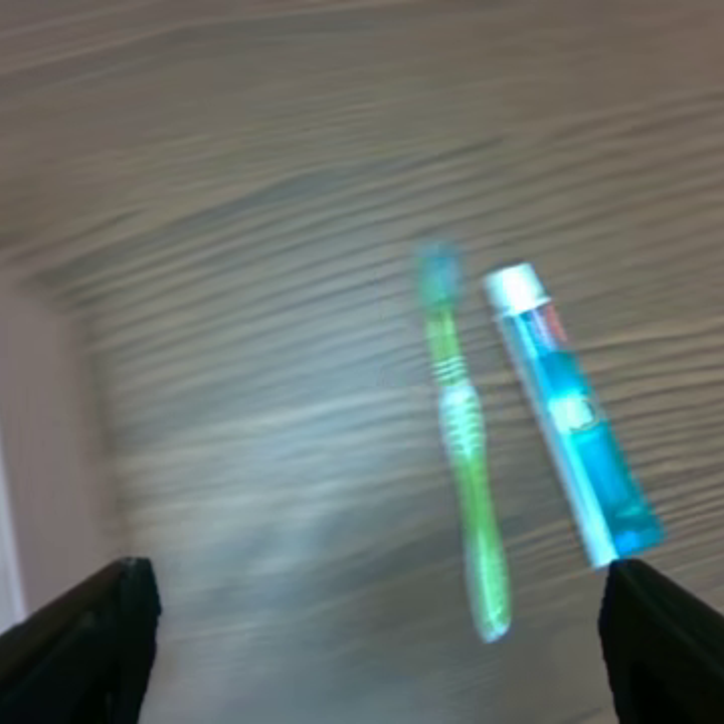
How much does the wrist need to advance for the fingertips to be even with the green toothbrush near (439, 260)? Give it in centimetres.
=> Close to 25.5 cm.
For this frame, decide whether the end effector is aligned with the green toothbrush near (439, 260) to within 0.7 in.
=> nope
